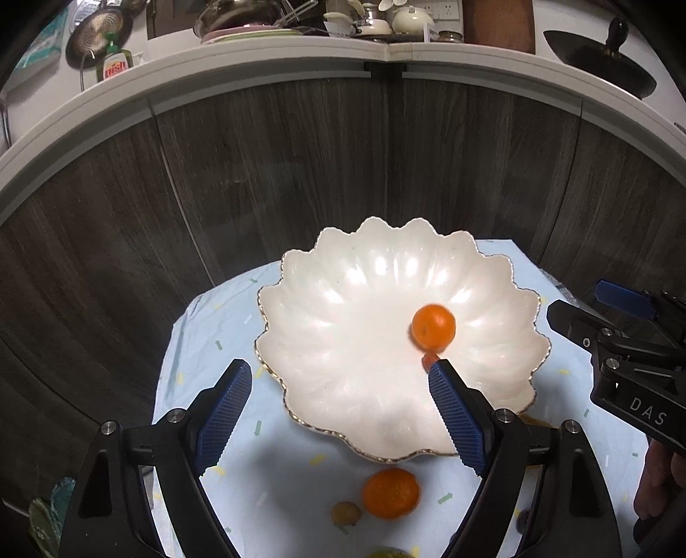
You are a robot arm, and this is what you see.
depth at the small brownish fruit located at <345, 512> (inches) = 5.8
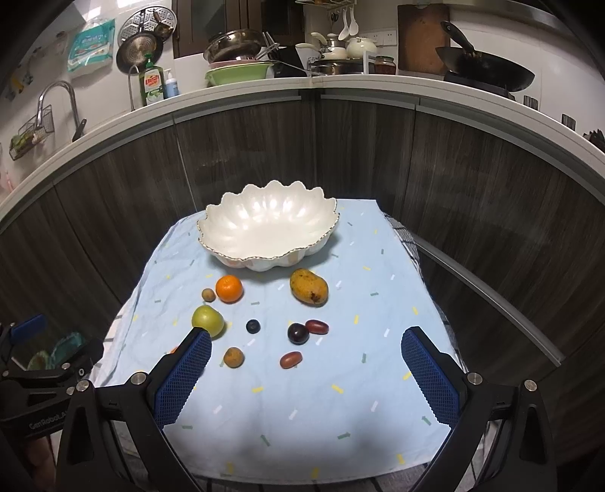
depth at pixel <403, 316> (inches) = 12.6
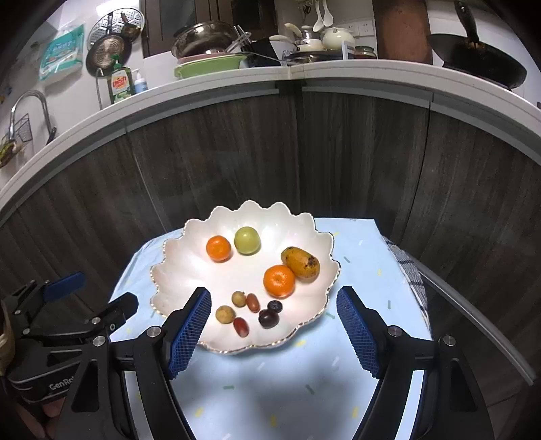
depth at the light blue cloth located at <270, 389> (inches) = 8.0
